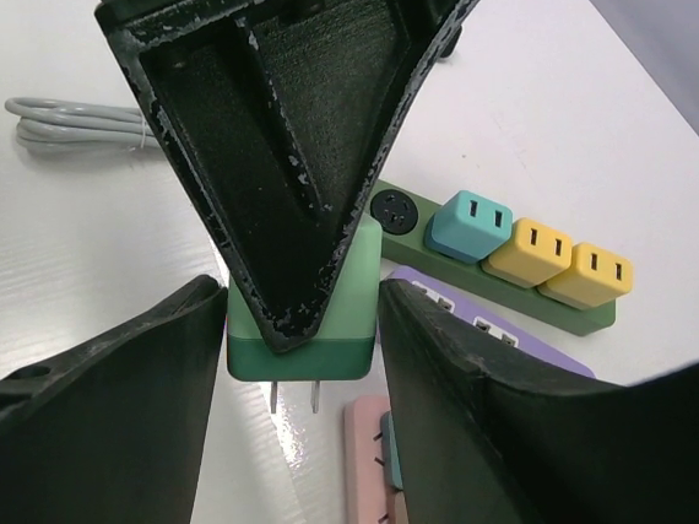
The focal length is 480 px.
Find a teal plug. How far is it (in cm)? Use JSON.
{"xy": [471, 226], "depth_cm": 30.2}
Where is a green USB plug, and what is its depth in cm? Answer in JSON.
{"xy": [340, 351], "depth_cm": 12.7}
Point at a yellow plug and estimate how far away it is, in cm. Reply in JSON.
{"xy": [599, 277], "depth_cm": 30.4}
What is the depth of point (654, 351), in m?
0.38
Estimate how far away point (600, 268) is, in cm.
30.7
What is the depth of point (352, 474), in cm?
27.3
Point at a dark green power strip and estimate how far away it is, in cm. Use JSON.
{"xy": [405, 248], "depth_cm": 34.1}
